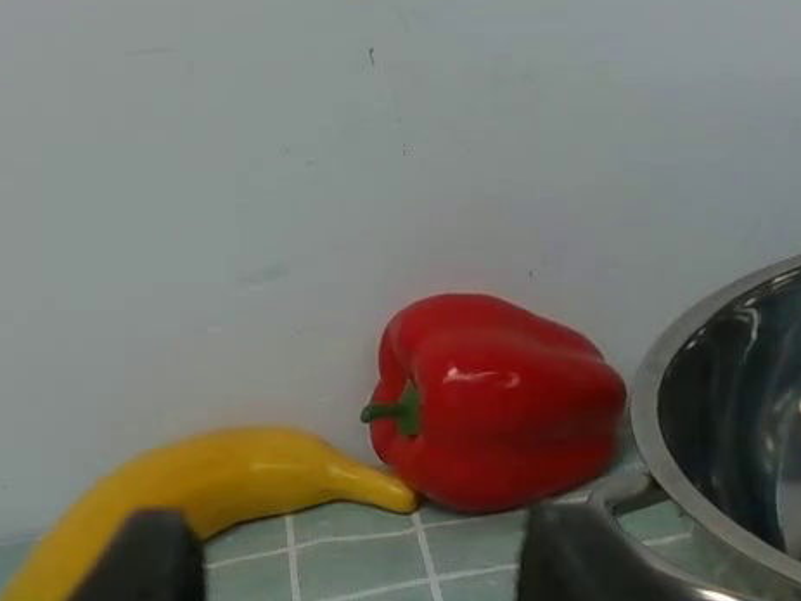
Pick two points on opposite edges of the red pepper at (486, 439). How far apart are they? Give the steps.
Actual size ~ 7.9 cm
Opposite edges: (469, 511), (520, 307)
Size in the image = sqrt((520 - 469)**2 + (511 - 307)**2) = 210 px
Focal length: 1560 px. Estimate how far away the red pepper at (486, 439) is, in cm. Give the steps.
Depth = focal length * actual size / size in the image = 1560 * 7.9 / 210 = 58.7 cm
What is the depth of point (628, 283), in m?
0.636
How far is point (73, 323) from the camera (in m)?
0.620
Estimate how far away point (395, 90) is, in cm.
59.1
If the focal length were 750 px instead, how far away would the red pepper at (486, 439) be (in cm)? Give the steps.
Depth = focal length * actual size / size in the image = 750 * 7.9 / 210 = 28.2 cm
